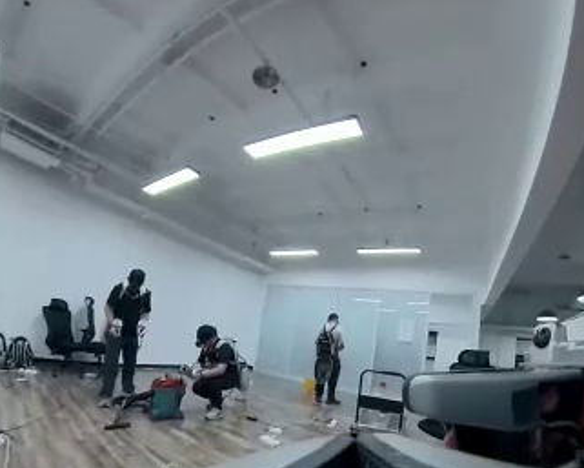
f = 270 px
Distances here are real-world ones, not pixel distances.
A straight line from the point at (550, 146) to the point at (413, 91) would be 188 cm long.
The distance of the point at (124, 84) from the point at (475, 121) is about 381 cm.
In this photo, of the point at (124, 84) and the point at (550, 146), the more distant one is the point at (124, 84).
The estimated depth of the point at (475, 121) from the camera is 260 cm.
In camera coordinates, the point at (292, 172) has a depth of 430 cm.
